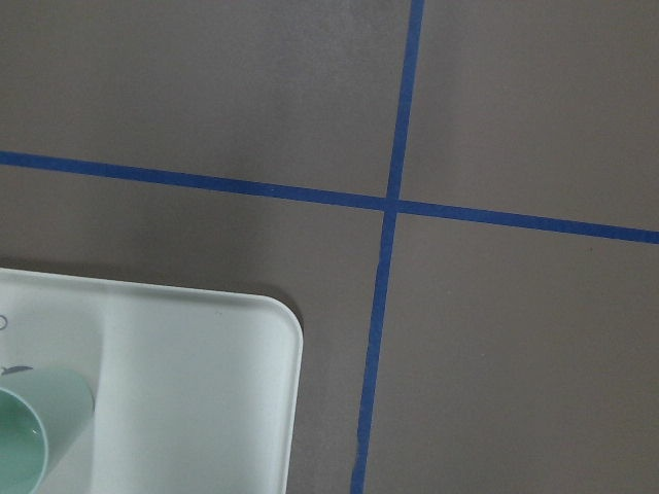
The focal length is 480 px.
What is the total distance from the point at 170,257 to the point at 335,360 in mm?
148

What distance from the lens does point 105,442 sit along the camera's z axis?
1.167 ft

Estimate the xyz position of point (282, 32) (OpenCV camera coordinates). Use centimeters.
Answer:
(-3.6, -16.3, 36.3)

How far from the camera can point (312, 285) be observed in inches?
14.42

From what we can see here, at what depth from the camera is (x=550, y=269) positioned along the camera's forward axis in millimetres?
378

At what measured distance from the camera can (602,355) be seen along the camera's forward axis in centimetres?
38.2

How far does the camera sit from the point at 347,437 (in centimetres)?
37.0

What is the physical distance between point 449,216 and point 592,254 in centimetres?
12.1

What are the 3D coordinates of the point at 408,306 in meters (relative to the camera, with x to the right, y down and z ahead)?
(0.061, 0.048, 0.371)

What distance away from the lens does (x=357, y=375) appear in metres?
0.37

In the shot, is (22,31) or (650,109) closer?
(22,31)

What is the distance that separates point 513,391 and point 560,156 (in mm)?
190

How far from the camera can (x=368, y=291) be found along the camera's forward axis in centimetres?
36.9

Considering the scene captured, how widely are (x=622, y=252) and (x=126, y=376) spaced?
15.75 inches

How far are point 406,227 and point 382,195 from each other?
0.104 feet

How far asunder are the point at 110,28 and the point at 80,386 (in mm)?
267

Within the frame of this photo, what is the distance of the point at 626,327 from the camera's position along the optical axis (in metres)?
0.38

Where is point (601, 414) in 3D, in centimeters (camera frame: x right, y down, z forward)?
(22.0, 13.7, 38.3)

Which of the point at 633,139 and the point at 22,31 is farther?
the point at 633,139

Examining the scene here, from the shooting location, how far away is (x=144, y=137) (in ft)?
1.17
